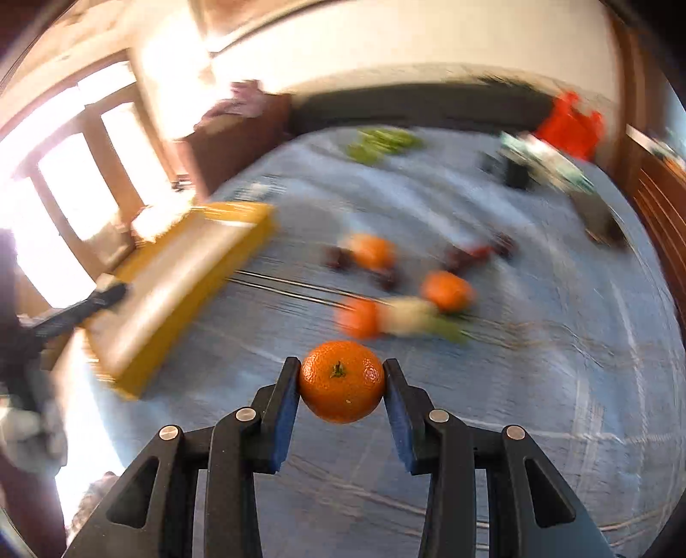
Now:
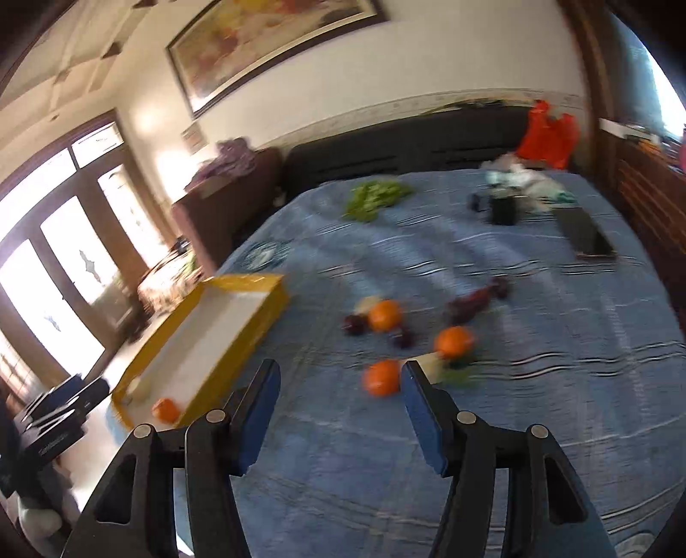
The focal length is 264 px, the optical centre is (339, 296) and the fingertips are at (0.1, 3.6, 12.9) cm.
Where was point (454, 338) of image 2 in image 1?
[446, 288]
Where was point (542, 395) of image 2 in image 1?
[537, 372]
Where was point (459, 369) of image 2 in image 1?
[450, 321]
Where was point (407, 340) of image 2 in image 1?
[395, 283]
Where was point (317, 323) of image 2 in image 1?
[301, 256]
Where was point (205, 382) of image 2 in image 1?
[175, 308]
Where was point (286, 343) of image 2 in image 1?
[267, 273]
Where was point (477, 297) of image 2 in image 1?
[477, 250]
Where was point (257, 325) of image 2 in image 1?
[240, 254]
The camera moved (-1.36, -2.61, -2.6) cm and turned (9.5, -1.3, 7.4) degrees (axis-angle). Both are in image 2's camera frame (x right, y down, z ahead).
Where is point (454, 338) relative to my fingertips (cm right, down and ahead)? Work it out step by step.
Match in image 1: (446, 288)
Lens distortion: too large to triangulate
Depth by eye ≈ 22.5 cm
Right of the camera ≈ 10.6 cm
Down from the camera ≈ 3.9 cm
Offset = (right, down, depth) − fingertips = (10.6, 3.9, 22.5) − (0.1, 3.6, 12.9) = (10.5, 0.3, 9.6) cm
If I closed now, would that point be between the fingertips? no
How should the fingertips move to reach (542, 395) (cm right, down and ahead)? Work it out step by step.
Match in image 1: (537, 372)
Lens distortion: too large to triangulate
Depth by eye ≈ 16.9 cm
Right of the camera ≈ 18.0 cm
Down from the camera ≈ 8.7 cm
Offset = (right, down, depth) − fingertips = (18.0, 8.7, 16.9) − (0.1, 3.6, 12.9) = (17.9, 5.1, 4.0) cm
If I closed now, would that point be between the fingertips? no
